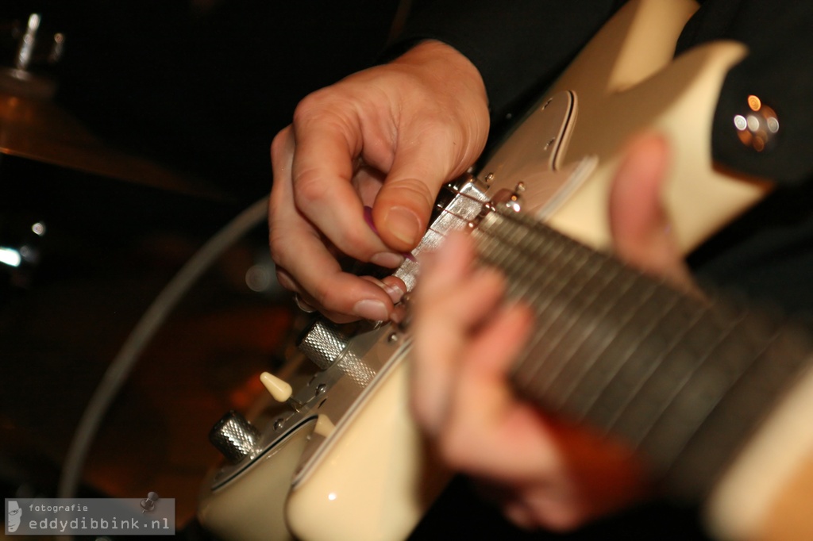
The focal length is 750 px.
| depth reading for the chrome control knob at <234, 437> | 26.4 centimeters |
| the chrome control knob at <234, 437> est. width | 1.7 centimeters |
